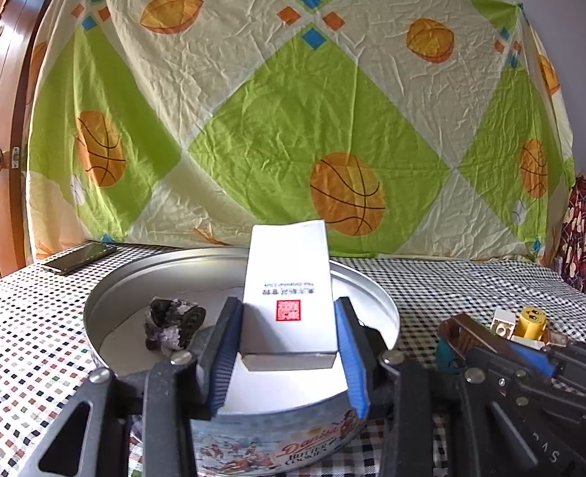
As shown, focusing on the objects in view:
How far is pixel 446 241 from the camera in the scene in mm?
567

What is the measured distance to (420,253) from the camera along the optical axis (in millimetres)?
576

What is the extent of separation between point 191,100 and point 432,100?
1.596 ft

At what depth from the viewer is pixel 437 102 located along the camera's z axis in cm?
48.5

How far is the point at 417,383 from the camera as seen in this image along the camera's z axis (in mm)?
66

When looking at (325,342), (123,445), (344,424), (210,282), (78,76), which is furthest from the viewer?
(78,76)

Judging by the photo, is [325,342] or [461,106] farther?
[461,106]

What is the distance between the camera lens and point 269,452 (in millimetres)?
115

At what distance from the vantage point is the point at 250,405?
0.175m

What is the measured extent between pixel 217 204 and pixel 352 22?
0.469m

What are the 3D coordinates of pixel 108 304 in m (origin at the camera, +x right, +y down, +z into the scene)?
(-0.173, 0.063, 0.217)

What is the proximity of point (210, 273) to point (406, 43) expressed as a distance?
585 mm

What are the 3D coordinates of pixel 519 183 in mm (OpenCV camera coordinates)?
(588, -137, 536)

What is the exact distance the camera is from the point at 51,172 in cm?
45.5

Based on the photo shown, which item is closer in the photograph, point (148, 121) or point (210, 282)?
point (210, 282)

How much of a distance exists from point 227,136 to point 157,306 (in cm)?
35.5

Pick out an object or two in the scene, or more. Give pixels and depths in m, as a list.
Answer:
- phone [78, 257]: 0.405 m
- dark toy vehicle [174, 323]: 0.221 m
- white rectangular box [288, 282]: 0.127 m

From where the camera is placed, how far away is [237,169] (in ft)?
1.645
